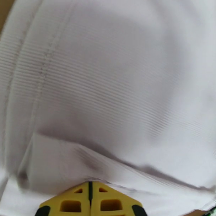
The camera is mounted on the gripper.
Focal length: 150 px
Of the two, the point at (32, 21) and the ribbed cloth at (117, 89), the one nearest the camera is the point at (32, 21).
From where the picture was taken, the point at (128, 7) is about 7cm away.
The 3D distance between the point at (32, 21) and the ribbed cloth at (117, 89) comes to 6cm.
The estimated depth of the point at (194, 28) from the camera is 9cm.
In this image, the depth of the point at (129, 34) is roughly 8cm.
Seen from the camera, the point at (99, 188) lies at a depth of 8cm.
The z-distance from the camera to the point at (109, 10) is 7cm.
